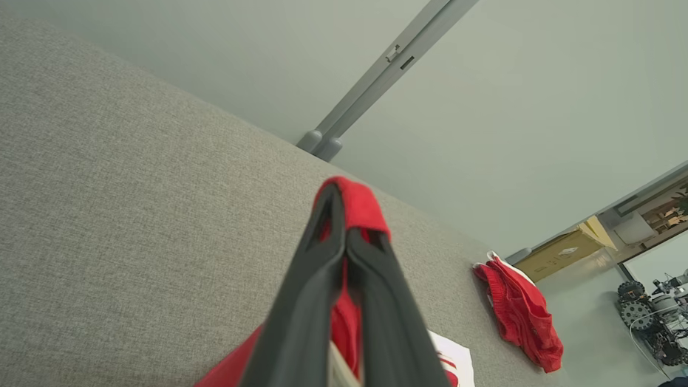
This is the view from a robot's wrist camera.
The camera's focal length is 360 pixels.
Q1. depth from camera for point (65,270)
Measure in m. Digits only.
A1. 0.214

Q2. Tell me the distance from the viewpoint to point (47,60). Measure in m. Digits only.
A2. 0.289

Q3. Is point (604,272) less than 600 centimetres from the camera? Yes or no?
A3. Yes

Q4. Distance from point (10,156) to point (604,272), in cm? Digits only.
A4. 372.7

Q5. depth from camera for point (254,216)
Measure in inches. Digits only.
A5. 13.5

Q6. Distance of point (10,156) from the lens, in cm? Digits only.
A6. 22.8

